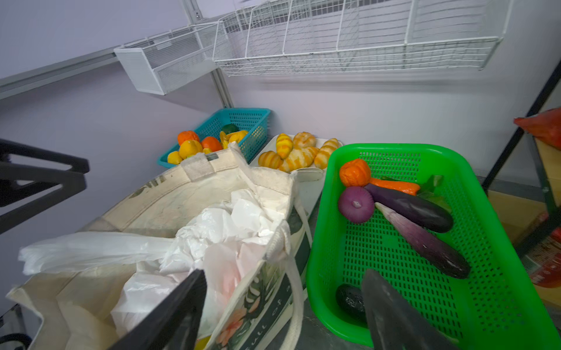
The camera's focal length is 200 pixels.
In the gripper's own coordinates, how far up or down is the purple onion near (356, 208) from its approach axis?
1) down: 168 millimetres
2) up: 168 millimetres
1

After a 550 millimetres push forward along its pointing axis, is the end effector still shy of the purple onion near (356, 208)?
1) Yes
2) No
2

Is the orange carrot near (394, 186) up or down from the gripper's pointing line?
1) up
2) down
2

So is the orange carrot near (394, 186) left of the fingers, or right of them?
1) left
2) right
2

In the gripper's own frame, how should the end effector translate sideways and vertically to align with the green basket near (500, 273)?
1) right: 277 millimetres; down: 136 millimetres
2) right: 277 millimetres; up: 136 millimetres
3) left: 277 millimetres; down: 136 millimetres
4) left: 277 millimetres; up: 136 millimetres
1

